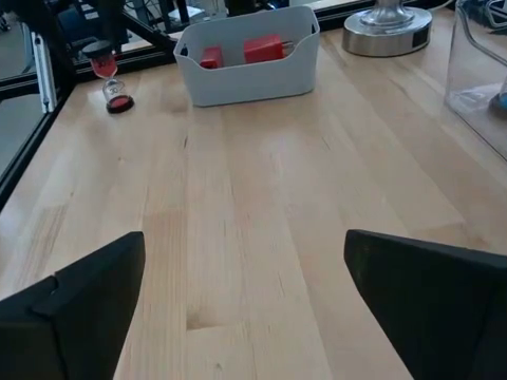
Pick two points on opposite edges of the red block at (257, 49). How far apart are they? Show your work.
True size ≈ 5.3 cm
Endpoints: (244, 52), (282, 45)
Apparent size = √((282 - 244)² + (52 - 45)²) = 39 px
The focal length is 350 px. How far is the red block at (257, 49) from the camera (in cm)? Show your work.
Distance = focal length × true size / apparent size = 350 × 5.3 / 39 = 47.6 cm
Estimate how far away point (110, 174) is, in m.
0.426
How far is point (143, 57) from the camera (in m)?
0.666
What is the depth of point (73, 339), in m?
0.064
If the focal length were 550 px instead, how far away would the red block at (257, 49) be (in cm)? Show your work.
Distance = focal length × true size / apparent size = 550 × 5.3 / 39 = 74.7 cm
